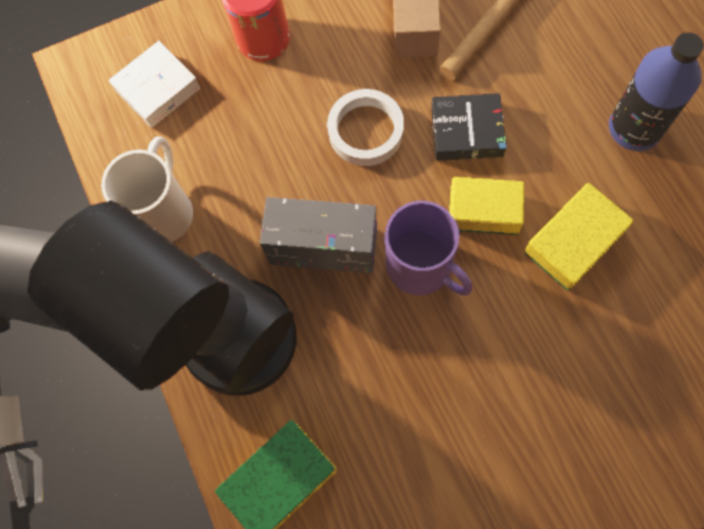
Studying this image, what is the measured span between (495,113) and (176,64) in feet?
1.386

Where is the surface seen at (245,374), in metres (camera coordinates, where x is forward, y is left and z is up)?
(0.829, 0.113, -0.116)

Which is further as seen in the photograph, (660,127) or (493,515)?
(660,127)

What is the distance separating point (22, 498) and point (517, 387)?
1.759ft

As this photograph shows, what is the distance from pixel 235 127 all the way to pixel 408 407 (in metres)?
0.427

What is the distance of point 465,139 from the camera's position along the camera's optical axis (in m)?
0.978

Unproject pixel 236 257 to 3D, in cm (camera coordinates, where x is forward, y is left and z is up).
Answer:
(97.6, 14.4, 0.9)

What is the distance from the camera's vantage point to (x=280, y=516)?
2.771ft

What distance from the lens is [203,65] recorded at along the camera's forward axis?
1.059 metres

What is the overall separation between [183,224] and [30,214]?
1.180m

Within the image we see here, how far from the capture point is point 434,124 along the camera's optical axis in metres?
0.993

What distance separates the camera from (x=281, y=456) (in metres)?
0.863

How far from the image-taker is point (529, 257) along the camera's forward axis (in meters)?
0.957

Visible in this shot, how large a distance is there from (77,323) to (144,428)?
130.2 cm

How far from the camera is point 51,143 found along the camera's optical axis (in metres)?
2.038

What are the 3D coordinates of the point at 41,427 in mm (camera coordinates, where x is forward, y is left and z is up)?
(1824, 721, -377)

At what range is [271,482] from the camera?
0.856 meters

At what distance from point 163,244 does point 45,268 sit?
0.087 m

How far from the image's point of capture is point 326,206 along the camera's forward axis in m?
0.901
